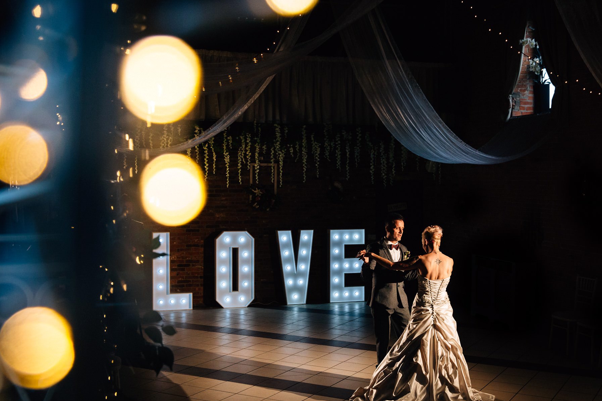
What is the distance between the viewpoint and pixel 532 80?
8.58 m

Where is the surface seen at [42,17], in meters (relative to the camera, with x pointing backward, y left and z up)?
(-1.73, 0.72, 0.51)

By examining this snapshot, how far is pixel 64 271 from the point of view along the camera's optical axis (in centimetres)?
177

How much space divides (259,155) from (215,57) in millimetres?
1713

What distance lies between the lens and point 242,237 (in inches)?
388

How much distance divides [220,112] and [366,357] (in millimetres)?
4238

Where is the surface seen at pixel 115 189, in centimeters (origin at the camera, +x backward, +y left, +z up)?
(-181, 54, 3)

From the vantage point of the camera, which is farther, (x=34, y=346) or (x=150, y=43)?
(x=150, y=43)

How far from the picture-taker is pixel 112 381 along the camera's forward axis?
6.30 ft

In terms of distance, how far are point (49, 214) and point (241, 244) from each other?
8.06 metres

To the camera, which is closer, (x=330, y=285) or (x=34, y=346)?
(x=34, y=346)

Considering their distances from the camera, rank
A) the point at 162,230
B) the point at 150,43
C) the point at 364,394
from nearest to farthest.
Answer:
the point at 150,43 < the point at 364,394 < the point at 162,230

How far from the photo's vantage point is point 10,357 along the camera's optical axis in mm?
1919

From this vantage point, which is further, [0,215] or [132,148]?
[0,215]

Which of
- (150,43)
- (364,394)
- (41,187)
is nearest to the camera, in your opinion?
(41,187)

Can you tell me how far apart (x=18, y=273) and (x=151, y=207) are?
7.40 m

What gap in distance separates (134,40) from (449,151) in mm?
4570

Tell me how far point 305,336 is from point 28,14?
21.9 ft

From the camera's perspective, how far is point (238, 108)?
19.1 ft

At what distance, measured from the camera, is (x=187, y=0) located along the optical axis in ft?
31.4

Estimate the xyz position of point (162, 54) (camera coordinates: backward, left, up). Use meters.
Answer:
(-5.97, 1.33, 1.40)

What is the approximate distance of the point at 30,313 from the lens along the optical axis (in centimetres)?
190

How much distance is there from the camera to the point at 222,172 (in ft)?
32.5
